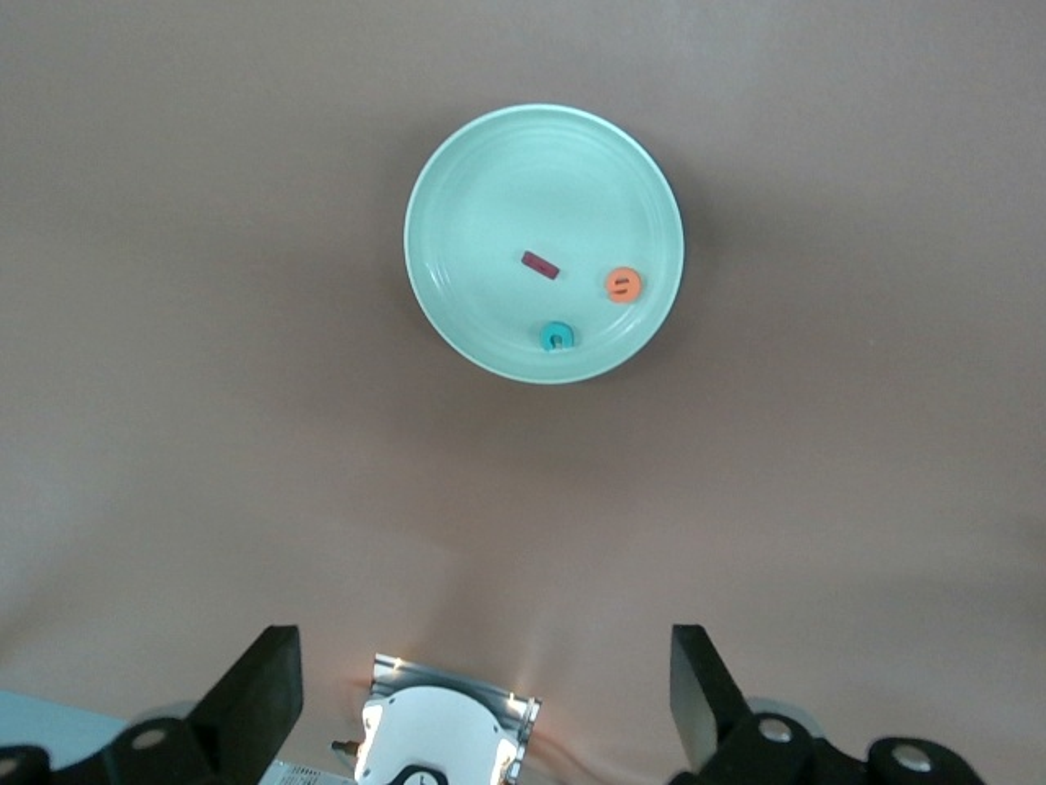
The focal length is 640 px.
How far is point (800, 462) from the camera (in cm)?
51.9
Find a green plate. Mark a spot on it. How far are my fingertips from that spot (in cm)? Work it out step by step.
Where the fingertips would meet: at (488, 639), depth ≈ 16.4 cm
Green plate: at (546, 180), depth ≈ 43.9 cm
Forward = object depth - fingertip depth = 43.9 - 16.4 = 27.5 cm
Right of the fingertips ≈ 2.3 cm
Down from the fingertips ≈ -21.4 cm
Distance = sqrt(forward^2 + right^2 + down^2) = sqrt(27.5^2 + 2.3^2 + (-21.4)^2) = 34.9 cm
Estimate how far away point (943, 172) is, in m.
0.408
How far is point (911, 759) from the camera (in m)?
0.094
